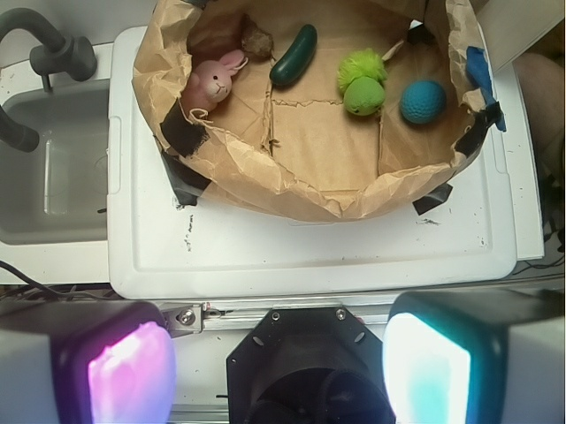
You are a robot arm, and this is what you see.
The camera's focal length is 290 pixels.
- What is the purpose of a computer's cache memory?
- Cache memory stores frequently used data close to the processor so that it can be accessed more quickly.
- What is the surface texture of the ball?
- The ball has a dimpled, bumpy texture across its surface.
- What's the camera's distance to the point at (362, 81)? (in cm) No need to be exact. Tell me briefly.
- Looks like 26 cm.
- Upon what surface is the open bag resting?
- A white plastic lid or board
- At what distance from the camera does the white lid at (309, 256) appear? (in cm) No need to be exact. Answer in a sentence.
- The white lid at (309, 256) sits about 30 cm away.
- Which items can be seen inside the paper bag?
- Pink rabbit, dark green cucumber-like object, bright green toy, blue ball, small brown object
